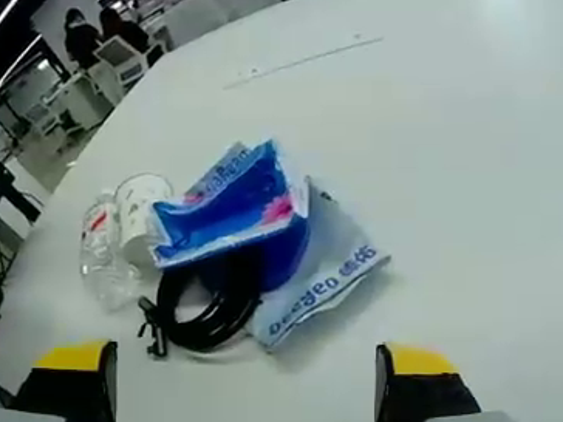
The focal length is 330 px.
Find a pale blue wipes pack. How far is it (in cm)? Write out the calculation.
Position in the image: (342, 254)
Edge pixels: (249, 319), (351, 218)
Apparent span = √((351 - 249)² + (319 - 218)²) = 144 px
Actual span ≈ 10.6 cm
Distance from the camera = focal length × actual span / apparent span = 330 × 10.6 / 144 = 24.3 cm
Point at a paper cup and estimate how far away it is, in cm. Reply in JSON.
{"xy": [143, 190], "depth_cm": 32.2}
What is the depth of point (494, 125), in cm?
23.3
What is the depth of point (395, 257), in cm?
21.1
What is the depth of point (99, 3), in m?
4.197
